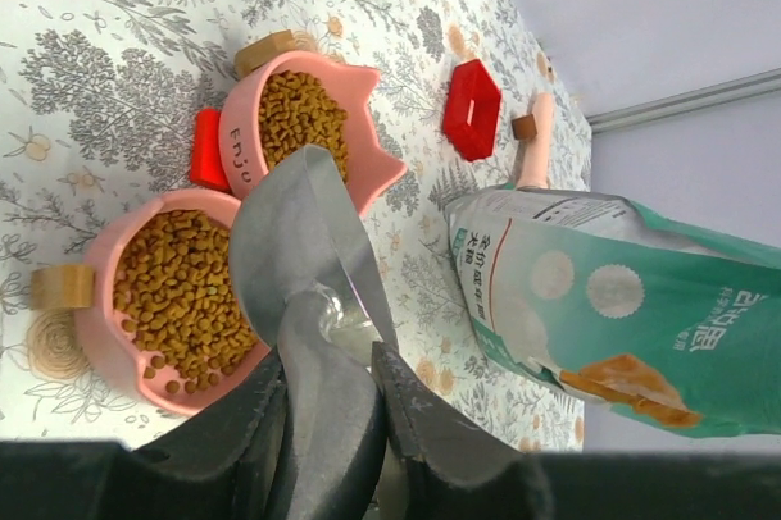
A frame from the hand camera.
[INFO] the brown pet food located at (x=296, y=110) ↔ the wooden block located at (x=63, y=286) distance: 0.203 metres
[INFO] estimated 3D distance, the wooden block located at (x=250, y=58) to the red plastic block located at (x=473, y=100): 0.380 metres
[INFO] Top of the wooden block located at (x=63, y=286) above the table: 0.046 metres
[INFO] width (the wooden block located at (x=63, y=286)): 0.020 metres
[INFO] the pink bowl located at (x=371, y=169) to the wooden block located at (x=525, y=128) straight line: 0.429 metres
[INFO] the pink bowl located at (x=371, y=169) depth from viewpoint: 0.431 metres
